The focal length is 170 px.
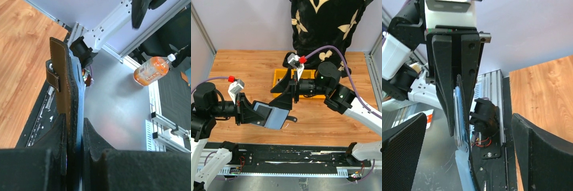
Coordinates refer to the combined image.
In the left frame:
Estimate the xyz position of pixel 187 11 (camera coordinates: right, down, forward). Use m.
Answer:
(1.216, -1.119, 2.428)

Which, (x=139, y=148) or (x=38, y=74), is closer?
(x=38, y=74)

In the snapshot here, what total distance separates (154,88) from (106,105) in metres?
0.432

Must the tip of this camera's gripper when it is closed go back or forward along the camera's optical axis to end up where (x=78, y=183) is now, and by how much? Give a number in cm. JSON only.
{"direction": "back", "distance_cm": 5.8}

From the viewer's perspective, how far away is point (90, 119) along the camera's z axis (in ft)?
2.020

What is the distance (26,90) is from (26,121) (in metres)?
0.098

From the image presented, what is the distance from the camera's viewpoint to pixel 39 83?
1.813 feet

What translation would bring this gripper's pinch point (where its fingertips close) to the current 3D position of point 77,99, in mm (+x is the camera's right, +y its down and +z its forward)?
(5, -18, -39)

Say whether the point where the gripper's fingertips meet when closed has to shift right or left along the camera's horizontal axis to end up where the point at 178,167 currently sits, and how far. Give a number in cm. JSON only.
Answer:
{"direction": "right", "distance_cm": 3.2}

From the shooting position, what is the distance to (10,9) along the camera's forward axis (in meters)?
0.621

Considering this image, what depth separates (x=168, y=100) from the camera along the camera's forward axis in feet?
9.755

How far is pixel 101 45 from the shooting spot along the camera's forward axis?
0.543m

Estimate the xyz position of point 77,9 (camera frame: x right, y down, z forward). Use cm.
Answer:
(-8.7, -40.2, 79.4)

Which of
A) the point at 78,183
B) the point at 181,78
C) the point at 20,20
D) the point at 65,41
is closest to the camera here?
the point at 78,183

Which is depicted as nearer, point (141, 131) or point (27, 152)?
point (27, 152)

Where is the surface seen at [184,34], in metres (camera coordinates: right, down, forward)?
(1.127, -0.775, 2.318)

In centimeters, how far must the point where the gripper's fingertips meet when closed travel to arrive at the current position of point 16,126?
36.2

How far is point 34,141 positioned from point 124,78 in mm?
563

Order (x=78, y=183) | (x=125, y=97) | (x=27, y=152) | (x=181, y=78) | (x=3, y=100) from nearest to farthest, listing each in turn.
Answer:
(x=27, y=152) < (x=78, y=183) < (x=3, y=100) < (x=125, y=97) < (x=181, y=78)

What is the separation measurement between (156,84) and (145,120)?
0.317 m

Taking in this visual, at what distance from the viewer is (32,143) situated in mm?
452

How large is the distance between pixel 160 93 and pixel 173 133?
2133mm

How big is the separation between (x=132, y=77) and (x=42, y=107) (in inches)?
21.88

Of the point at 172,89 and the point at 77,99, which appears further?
the point at 172,89

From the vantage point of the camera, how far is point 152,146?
76.0 cm

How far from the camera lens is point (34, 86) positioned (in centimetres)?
53.4

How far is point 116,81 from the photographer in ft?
2.688
